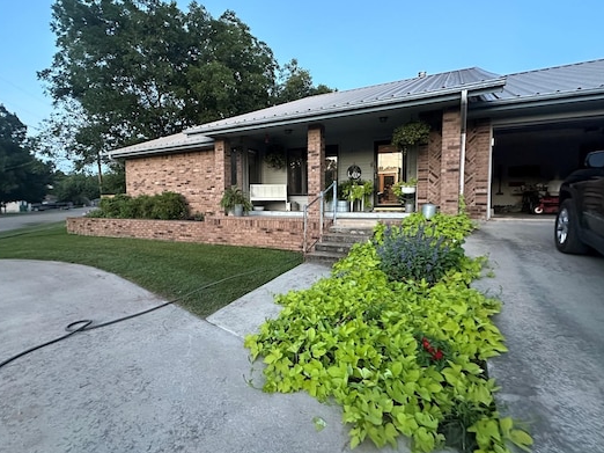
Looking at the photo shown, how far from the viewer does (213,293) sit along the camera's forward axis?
4301 millimetres

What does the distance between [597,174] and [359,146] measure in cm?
614

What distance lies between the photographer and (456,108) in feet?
19.3

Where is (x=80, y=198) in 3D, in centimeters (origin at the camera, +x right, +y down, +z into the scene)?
(-3656, -462, 4984)

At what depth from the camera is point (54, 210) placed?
39956 millimetres

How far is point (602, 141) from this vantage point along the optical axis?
8.93 metres

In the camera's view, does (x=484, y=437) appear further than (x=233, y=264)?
No

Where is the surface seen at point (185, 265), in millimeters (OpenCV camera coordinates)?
(-2208, 742, 5778)

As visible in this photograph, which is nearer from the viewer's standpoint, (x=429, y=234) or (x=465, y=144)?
(x=429, y=234)

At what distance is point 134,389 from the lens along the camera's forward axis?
2.33 metres

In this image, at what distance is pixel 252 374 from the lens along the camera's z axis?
2.47 m

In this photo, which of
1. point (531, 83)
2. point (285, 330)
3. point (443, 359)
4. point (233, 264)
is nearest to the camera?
point (443, 359)

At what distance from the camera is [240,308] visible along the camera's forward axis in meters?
3.77

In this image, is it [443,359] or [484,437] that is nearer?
[484,437]

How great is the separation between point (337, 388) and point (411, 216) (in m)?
4.33

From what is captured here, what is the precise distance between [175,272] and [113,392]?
3.21 metres

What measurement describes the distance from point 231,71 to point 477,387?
20325mm

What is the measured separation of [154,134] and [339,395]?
22.2 meters

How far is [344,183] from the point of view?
861 cm

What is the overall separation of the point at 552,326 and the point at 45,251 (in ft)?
33.4

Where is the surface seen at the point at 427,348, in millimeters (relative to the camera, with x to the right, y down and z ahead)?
(892, 861, 2190)

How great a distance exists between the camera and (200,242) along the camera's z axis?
8162 millimetres

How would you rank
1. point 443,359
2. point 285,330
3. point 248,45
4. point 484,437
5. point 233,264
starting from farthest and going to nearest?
point 248,45 > point 233,264 > point 285,330 > point 443,359 > point 484,437
